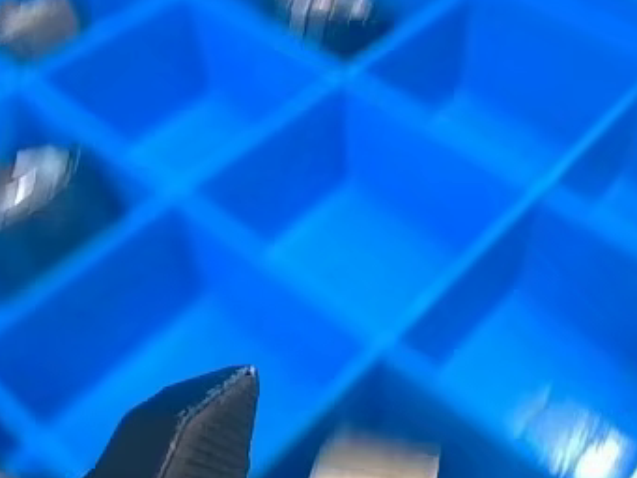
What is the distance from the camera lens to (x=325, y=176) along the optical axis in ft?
0.634

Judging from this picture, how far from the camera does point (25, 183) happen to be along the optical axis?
178 millimetres

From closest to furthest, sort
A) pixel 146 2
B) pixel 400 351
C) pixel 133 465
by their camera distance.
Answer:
pixel 133 465, pixel 400 351, pixel 146 2

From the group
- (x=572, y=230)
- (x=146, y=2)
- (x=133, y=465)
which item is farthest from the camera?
(x=146, y=2)

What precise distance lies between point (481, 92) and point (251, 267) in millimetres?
99

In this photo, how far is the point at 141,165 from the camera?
0.563 ft

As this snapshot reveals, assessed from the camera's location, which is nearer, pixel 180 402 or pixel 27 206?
pixel 180 402

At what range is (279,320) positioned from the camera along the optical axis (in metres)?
0.160

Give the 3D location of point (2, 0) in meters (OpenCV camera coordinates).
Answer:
(-0.089, -0.067, 0.227)

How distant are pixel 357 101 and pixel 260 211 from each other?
0.036 metres

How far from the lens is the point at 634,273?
15.1cm

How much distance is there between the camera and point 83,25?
0.244 m

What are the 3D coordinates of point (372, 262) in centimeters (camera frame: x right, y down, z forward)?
(1.4, 0.6, 18.5)

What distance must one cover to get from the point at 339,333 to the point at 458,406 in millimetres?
29

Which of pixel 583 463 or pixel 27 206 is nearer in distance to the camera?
pixel 583 463

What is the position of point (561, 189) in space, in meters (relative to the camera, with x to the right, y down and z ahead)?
(0.055, -0.011, 0.162)

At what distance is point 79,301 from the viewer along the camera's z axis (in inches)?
6.10

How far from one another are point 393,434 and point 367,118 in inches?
3.10

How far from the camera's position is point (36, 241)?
175 mm

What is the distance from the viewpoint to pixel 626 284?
0.154 meters

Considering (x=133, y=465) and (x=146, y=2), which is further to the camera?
(x=146, y=2)

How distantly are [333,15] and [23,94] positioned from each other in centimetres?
8.6

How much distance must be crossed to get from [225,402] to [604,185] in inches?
5.38
